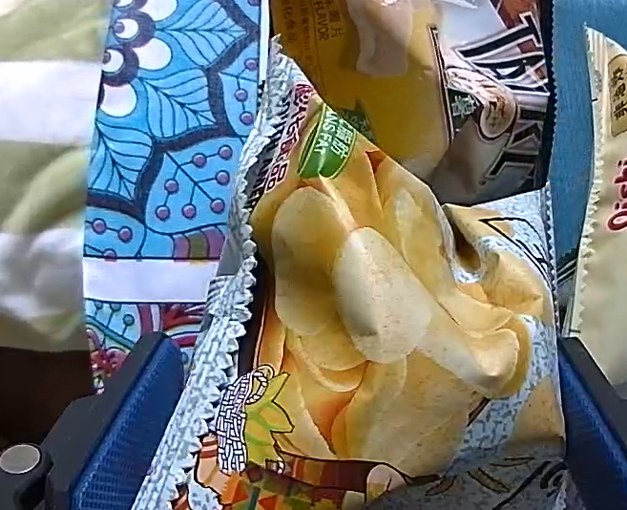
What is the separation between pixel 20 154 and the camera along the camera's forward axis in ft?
1.37

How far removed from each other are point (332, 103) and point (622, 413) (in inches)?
4.79

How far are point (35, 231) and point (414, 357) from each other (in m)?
0.41

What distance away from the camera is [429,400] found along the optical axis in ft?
0.28

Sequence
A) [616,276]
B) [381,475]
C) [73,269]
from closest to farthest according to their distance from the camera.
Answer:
1. [381,475]
2. [616,276]
3. [73,269]

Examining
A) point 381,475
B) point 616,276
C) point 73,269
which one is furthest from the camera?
point 73,269

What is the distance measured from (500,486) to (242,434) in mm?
54

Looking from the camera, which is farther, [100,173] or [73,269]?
[73,269]

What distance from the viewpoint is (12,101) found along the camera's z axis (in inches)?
16.48

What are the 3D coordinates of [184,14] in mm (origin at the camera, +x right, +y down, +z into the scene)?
(-57, -101, 234)

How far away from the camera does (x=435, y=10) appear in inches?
7.20

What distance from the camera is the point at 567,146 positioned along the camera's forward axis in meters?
0.24

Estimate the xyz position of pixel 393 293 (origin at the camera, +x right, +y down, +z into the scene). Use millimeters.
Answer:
(12, 6, 90)

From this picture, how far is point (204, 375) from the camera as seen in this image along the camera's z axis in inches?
3.71

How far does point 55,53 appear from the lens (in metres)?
0.43

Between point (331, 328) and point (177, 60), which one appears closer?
point (331, 328)

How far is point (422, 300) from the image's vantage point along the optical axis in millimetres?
92

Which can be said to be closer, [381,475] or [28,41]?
[381,475]

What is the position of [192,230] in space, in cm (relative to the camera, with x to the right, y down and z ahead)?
(-4.5, -0.9, 21.6)

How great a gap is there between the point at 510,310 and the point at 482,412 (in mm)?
21

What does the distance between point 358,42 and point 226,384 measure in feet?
0.36

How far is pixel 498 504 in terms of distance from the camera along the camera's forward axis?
0.352ft

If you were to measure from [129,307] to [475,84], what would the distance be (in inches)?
5.54
